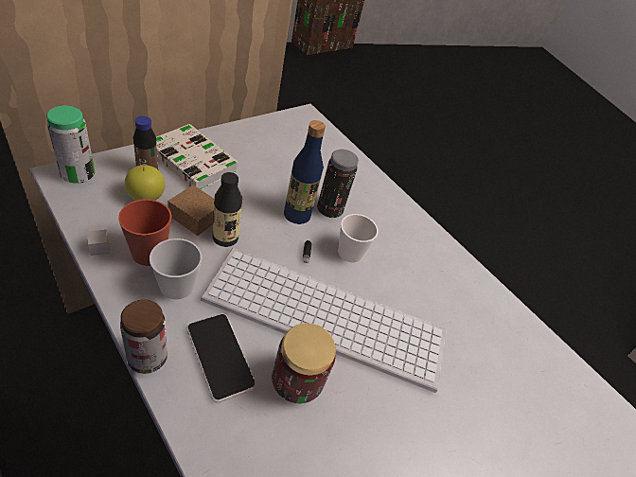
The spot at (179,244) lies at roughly 82.4 cm from the camera.
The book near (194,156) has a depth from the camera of 105.1 cm.
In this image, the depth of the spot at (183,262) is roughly 84.9 cm.
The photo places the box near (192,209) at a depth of 92.3 cm.
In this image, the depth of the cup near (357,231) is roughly 97.7 cm.
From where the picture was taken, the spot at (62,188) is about 95.1 cm away.
